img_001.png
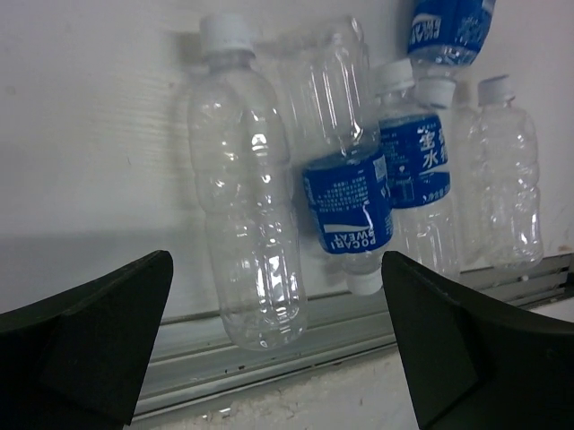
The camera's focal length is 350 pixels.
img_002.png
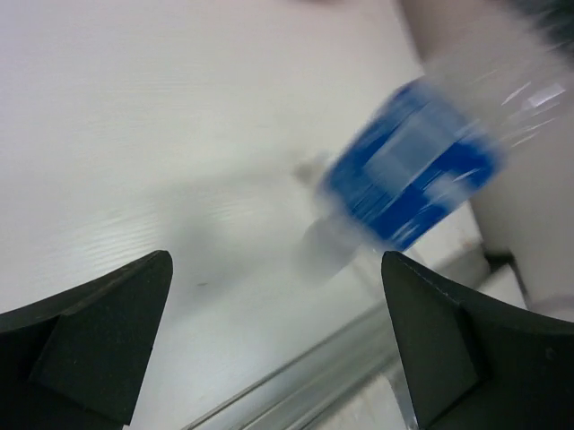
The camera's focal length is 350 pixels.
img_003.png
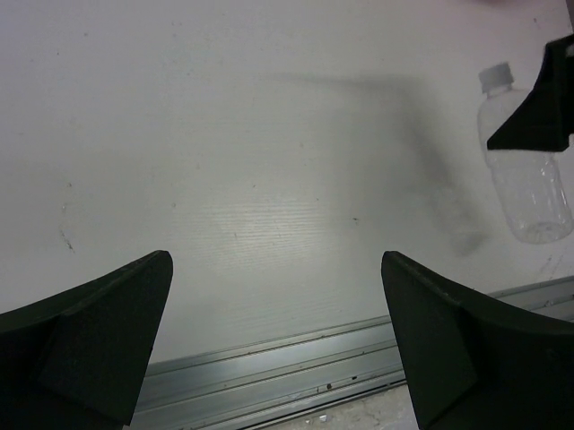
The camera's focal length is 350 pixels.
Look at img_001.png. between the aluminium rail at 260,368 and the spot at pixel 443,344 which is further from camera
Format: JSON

{"answer": "aluminium rail at 260,368"}

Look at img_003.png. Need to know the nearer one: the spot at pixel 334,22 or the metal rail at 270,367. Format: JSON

{"answer": "metal rail at 270,367"}

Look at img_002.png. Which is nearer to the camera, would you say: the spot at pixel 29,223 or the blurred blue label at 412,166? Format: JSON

{"answer": "blurred blue label at 412,166"}

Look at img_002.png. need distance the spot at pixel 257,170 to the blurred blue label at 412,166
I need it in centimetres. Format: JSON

{"answer_cm": 26.2}

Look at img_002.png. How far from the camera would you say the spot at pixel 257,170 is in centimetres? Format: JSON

{"answer_cm": 41.1}

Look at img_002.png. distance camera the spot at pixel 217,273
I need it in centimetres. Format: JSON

{"answer_cm": 36.1}

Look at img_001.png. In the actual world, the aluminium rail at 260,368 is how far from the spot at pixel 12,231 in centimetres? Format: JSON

{"answer_cm": 20.7}

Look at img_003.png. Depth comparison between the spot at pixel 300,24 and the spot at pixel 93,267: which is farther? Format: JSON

{"answer": "spot at pixel 300,24"}

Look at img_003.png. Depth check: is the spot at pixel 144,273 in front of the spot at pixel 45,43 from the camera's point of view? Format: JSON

{"answer": true}

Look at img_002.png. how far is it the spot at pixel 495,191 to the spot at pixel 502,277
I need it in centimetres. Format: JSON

{"answer_cm": 16.9}

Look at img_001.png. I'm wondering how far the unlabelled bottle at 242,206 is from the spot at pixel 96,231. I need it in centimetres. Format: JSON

{"answer_cm": 9.3}

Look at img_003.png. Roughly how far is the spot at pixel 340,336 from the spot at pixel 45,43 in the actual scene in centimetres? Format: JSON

{"answer_cm": 41.1}

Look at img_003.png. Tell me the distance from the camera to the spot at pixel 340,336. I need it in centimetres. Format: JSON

{"answer_cm": 38.4}

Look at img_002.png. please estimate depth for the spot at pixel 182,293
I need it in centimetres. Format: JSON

{"answer_cm": 33.8}

